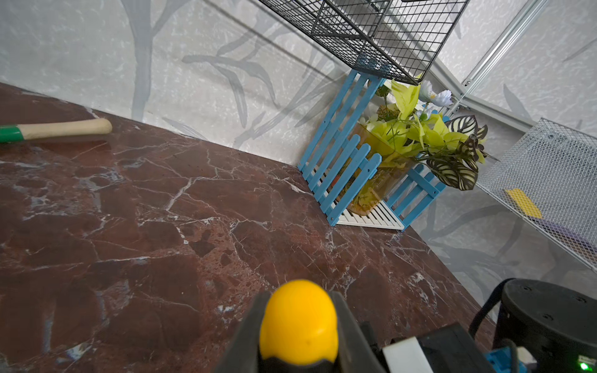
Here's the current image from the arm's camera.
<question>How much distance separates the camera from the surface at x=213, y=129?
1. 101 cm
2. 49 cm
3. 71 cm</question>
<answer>2</answer>
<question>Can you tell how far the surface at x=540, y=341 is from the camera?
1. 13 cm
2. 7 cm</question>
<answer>1</answer>
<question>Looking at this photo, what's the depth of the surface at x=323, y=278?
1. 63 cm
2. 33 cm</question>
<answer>2</answer>
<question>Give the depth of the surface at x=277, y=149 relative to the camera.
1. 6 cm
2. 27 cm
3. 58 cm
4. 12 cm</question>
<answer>3</answer>
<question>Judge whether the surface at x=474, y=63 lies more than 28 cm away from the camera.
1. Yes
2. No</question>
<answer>1</answer>
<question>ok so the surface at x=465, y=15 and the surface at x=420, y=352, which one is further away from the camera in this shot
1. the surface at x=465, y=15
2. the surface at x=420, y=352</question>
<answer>1</answer>
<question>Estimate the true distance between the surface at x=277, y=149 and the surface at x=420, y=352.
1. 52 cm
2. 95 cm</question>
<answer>1</answer>
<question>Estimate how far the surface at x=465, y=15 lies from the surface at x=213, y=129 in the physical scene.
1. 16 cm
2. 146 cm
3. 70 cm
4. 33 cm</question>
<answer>3</answer>
